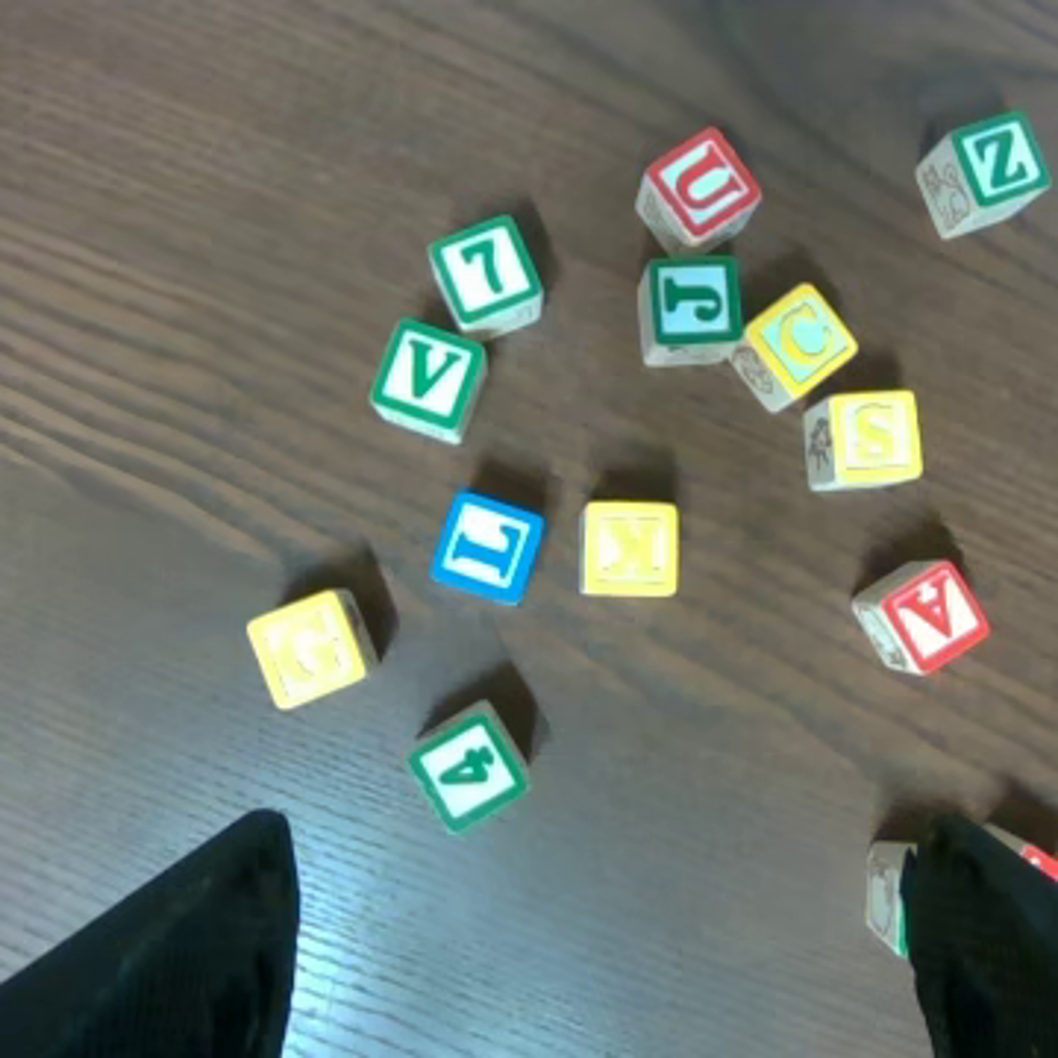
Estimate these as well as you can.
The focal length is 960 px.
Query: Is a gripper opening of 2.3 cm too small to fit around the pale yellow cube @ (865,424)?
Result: yes
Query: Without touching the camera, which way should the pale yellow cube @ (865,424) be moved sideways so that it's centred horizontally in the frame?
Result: left
